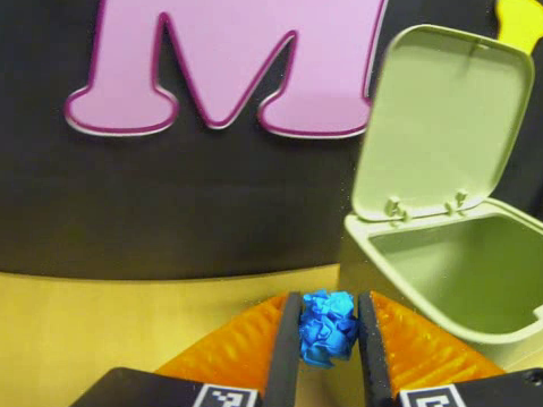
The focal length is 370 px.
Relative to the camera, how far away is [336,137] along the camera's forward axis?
1.394 ft

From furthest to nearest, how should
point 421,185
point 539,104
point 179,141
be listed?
point 539,104 → point 179,141 → point 421,185

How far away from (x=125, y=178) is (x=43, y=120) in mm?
122

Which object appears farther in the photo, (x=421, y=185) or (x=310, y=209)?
(x=310, y=209)

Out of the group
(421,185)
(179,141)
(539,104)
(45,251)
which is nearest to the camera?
(421,185)

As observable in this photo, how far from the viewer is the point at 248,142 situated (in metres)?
0.408

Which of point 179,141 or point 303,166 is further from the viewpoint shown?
point 303,166

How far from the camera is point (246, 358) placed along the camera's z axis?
97mm

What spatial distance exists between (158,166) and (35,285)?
1.284 ft

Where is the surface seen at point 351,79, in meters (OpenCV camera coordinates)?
(0.090, -0.157, 0.379)

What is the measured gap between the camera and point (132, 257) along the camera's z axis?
503mm

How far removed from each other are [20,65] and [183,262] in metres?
0.378

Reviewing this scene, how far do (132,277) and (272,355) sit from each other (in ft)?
1.659

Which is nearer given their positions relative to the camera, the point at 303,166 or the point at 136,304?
the point at 303,166

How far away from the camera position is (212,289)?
604 mm

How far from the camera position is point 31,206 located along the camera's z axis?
1.277ft

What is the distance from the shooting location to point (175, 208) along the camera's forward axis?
0.452 meters

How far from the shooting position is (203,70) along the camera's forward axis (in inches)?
13.23

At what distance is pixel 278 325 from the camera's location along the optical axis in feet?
0.387

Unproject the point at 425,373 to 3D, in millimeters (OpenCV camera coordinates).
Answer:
(38, 54, 81)

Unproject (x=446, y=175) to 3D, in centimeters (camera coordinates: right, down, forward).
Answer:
(17.9, -2.8, 34.3)

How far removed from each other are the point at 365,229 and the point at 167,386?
0.903 ft

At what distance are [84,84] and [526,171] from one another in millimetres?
766
